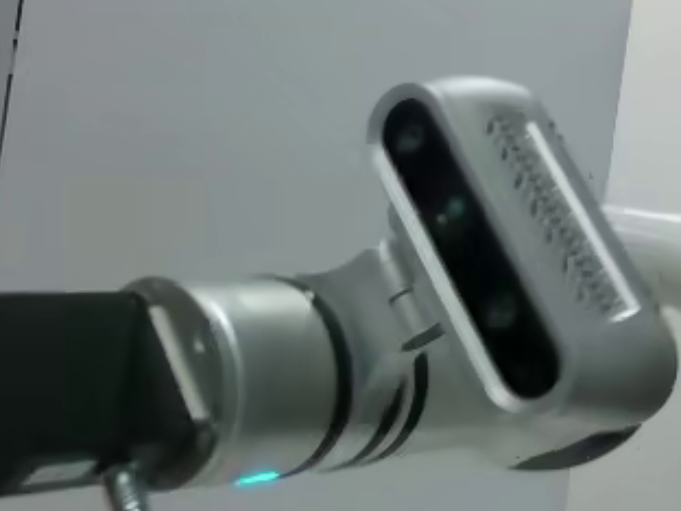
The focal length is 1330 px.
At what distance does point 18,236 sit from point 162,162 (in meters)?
0.111

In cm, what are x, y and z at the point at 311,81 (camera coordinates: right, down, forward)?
(-1.9, -11.1, 85.5)

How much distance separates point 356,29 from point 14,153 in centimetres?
24.2

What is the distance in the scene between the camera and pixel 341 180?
846mm

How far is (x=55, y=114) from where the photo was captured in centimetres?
87.7

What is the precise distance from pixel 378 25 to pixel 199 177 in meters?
0.149

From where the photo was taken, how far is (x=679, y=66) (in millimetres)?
2377

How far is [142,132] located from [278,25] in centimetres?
11.2

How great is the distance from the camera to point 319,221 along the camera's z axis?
846 mm

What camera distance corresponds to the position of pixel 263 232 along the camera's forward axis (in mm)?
850

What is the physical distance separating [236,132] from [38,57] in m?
0.148

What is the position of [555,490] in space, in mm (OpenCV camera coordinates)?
(127, 141, 814)

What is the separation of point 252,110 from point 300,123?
0.033 m

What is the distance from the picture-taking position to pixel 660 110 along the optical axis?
238.1 cm

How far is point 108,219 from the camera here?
2.843ft

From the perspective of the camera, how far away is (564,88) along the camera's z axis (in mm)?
835

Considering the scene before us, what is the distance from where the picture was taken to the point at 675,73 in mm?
2377

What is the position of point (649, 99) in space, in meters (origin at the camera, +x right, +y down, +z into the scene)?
(0.525, -0.267, 2.383)
